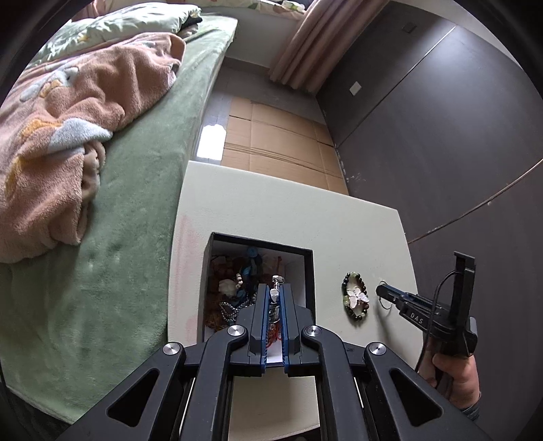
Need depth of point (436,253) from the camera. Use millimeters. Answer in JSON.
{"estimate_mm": 585}
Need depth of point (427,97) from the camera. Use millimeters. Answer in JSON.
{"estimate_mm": 571}
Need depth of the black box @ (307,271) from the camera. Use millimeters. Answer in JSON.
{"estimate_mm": 206}
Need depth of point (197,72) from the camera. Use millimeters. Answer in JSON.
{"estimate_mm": 361}
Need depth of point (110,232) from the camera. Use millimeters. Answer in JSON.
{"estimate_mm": 182}
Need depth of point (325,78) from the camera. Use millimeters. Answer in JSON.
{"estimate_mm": 1264}
